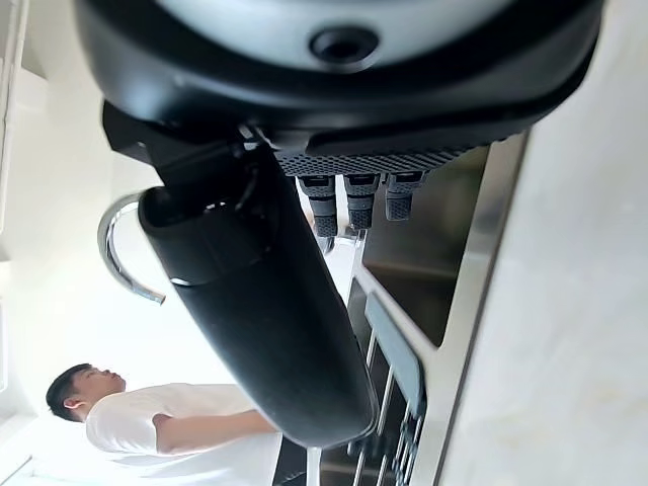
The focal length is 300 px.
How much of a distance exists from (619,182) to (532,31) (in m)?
0.087

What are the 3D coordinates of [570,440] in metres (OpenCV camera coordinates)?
(0.081, 0.060, 0.097)

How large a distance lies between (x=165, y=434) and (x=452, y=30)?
126.5 centimetres

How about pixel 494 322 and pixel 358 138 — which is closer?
pixel 358 138

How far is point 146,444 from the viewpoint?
99.4cm

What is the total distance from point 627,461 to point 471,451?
0.263ft

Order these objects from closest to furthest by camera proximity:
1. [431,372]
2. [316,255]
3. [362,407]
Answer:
[316,255]
[362,407]
[431,372]

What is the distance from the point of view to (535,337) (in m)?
0.121

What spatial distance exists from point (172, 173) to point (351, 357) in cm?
5.9

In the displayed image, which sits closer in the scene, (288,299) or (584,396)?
(288,299)

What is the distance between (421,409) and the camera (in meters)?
0.197

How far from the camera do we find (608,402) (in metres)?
0.088

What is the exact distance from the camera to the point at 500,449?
0.423 feet

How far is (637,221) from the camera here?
88 mm

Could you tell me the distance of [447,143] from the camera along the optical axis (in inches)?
2.34

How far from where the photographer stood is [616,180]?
0.097 m

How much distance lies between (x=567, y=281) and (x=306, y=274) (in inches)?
4.05

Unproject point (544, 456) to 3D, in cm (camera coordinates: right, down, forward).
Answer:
(7.8, 7.1, 10.6)

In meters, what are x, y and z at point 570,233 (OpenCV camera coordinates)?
(0.092, -0.008, 0.112)

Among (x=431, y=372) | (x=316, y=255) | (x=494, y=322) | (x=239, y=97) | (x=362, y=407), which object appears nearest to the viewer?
(x=239, y=97)

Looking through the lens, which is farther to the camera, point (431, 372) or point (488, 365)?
point (431, 372)

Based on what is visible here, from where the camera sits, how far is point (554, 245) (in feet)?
0.390

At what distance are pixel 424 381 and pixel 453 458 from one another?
0.046 meters
